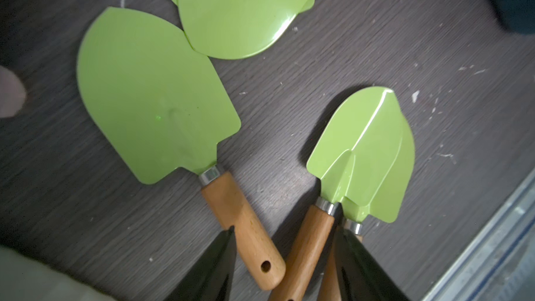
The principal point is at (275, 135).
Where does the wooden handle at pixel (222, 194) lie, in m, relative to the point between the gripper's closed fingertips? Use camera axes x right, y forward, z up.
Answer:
(-0.038, 0.031, 0.012)
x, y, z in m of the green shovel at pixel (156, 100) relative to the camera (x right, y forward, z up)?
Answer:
(-0.079, 0.124, 0.018)
